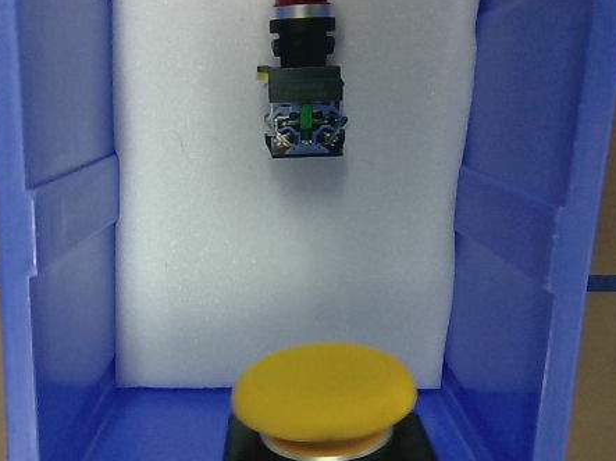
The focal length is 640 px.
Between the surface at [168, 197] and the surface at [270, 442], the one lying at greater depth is the surface at [168, 197].
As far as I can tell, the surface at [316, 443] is 13.7 centimetres from the camera.
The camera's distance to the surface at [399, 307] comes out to 33.6 centimetres.
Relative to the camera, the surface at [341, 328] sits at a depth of 33.6 centimetres.
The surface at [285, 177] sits 31.6 centimetres from the camera.
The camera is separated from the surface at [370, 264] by 33.0 centimetres.
